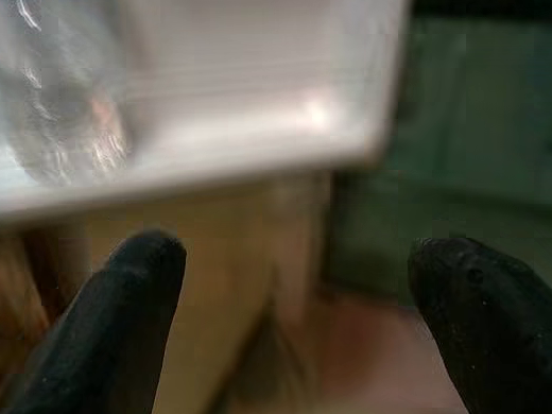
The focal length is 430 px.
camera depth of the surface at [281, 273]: 947 millimetres
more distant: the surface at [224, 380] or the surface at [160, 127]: The surface at [224, 380]
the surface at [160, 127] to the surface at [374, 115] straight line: 148 millimetres
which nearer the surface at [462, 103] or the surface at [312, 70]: The surface at [312, 70]
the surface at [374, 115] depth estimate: 307 millimetres
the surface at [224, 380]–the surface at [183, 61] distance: 767 millimetres
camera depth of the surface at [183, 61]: 249 millimetres
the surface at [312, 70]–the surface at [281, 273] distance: 702 millimetres
